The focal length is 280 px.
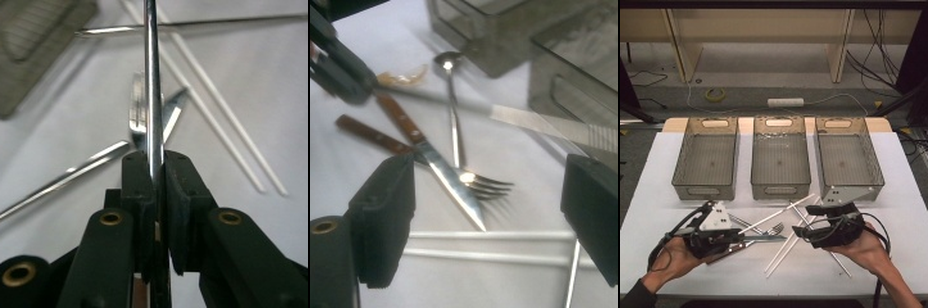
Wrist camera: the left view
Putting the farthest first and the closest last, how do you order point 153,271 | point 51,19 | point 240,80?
point 240,80
point 51,19
point 153,271

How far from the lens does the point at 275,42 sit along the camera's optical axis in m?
0.251

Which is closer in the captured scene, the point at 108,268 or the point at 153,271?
the point at 108,268

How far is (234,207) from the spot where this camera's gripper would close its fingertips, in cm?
9.3

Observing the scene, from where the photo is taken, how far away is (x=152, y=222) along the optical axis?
0.247 ft

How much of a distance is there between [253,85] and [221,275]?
0.646 feet

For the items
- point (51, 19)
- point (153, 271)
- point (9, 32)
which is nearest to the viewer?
point (153, 271)

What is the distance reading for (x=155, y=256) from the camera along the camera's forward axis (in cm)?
8.1

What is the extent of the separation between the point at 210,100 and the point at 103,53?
104mm

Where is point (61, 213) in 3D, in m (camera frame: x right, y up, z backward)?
(-0.063, -0.040, -0.183)

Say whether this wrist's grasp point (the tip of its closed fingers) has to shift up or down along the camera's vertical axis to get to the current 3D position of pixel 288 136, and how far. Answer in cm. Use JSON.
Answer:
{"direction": "up", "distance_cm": 2.0}

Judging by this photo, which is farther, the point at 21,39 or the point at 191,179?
the point at 21,39

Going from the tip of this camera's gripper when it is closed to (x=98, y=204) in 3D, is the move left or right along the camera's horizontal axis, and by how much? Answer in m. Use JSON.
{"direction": "left", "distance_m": 0.038}

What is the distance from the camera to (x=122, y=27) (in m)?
0.255

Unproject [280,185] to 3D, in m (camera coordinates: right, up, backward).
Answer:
(0.083, -0.021, -0.192)

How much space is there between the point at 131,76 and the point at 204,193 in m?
0.178

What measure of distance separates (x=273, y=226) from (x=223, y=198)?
3.4cm

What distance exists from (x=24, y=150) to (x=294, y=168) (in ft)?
0.635

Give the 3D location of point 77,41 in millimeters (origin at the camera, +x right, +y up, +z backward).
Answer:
(-71, 104, -252)

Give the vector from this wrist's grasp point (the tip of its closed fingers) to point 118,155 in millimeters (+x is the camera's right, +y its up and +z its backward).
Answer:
(-26, 6, -87)

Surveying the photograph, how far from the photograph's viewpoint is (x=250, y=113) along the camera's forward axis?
21.8cm

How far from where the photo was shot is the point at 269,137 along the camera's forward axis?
0.686ft

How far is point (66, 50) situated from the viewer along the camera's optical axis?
24.4 centimetres

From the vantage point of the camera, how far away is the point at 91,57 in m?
0.244

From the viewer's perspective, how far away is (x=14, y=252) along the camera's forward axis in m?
0.171

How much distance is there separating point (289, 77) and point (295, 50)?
0.104ft

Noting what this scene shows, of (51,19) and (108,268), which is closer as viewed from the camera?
(108,268)
